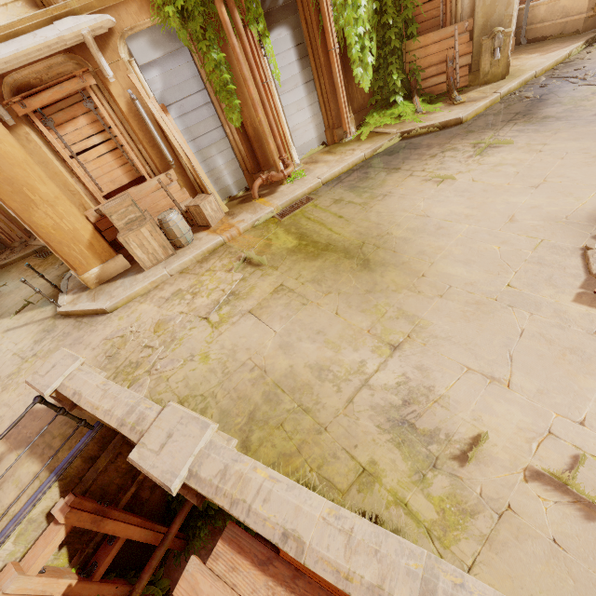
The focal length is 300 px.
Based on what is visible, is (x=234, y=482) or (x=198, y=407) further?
(x=198, y=407)

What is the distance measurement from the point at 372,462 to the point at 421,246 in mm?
3496

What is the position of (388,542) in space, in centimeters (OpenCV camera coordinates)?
(50, 136, 165)

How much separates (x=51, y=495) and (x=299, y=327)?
3.97m

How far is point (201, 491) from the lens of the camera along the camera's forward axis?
7.11ft

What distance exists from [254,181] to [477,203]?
5841mm

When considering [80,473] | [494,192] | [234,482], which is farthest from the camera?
[494,192]

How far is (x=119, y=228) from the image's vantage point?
6711 mm

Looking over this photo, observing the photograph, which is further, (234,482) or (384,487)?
(384,487)

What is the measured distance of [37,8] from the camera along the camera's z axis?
5336mm

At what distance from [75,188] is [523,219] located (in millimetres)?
8799

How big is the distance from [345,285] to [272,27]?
696cm

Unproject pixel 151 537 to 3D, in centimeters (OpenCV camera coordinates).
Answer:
(-234, 383, 476)

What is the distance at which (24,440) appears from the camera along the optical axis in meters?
4.69

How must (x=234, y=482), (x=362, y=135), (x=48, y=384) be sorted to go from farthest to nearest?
(x=362, y=135)
(x=48, y=384)
(x=234, y=482)

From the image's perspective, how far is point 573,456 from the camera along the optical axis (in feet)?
8.38

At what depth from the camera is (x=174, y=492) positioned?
221cm

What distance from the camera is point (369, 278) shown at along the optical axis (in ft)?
15.9

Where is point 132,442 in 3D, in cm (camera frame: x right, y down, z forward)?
(-246, 215, 443)

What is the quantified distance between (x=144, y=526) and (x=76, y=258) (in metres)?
5.79

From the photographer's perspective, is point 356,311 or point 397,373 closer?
point 397,373

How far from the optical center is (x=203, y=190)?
25.7 ft

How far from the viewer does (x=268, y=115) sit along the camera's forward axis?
24.3 feet
